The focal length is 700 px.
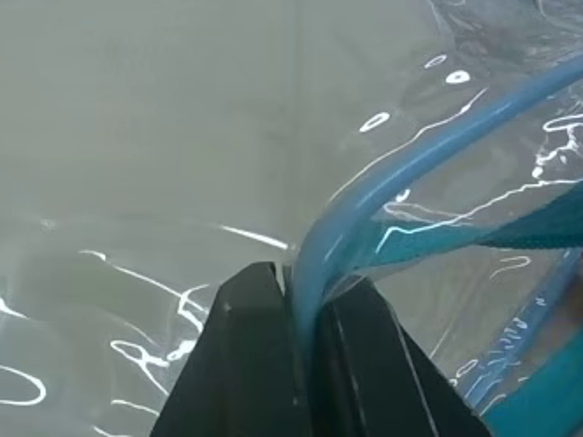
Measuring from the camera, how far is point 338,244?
8.9 centimetres

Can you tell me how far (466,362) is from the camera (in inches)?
5.18

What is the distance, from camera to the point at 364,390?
6.6 centimetres

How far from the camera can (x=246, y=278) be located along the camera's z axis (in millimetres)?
82
